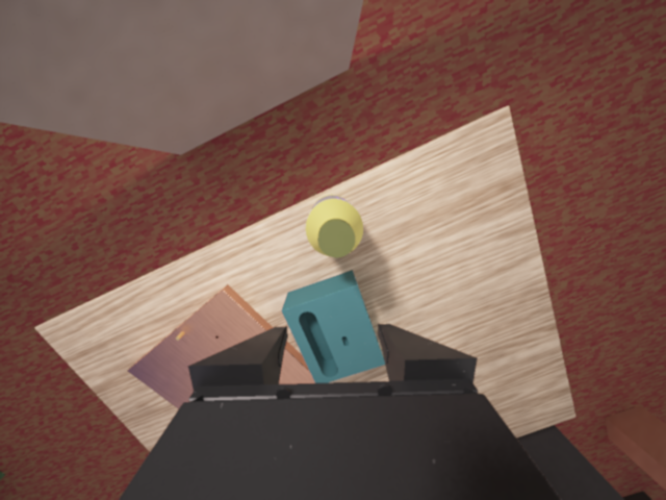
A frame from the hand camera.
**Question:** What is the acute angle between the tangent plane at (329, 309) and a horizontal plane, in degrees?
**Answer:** 0°

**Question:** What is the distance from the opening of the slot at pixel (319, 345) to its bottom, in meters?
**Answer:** 0.03 m

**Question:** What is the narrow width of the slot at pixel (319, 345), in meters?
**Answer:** 0.02 m

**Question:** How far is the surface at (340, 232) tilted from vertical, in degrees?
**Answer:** 90°

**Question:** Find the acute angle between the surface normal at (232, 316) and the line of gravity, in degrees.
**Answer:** 0°

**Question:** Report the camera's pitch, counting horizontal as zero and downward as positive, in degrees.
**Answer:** 74°

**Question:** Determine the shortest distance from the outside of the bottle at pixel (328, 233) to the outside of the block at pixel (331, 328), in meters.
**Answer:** 0.05 m

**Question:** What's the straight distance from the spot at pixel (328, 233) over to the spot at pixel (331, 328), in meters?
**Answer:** 0.16 m

